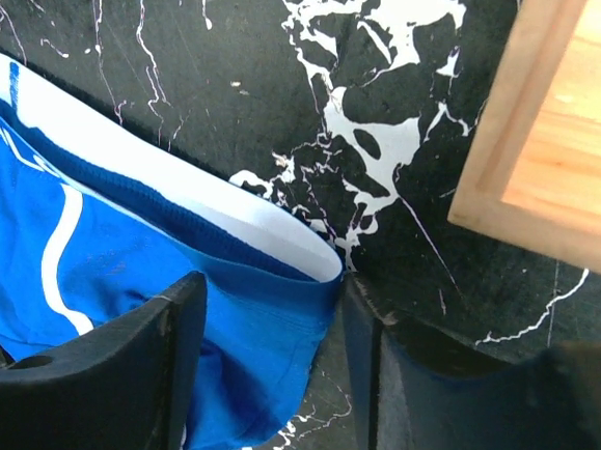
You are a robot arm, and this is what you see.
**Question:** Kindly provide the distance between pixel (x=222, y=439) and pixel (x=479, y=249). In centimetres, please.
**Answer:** They're about 13.4cm apart.

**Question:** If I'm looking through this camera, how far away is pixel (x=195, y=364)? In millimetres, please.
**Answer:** It's about 126mm away.

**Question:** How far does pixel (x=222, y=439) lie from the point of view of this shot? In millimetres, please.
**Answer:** The camera is 189mm from pixel (x=222, y=439).

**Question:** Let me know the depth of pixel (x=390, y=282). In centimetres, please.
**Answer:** It's about 14.5cm away.

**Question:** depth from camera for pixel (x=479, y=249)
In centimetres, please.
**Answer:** The depth is 12.5cm.

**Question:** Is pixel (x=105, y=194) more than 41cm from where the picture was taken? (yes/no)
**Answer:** no

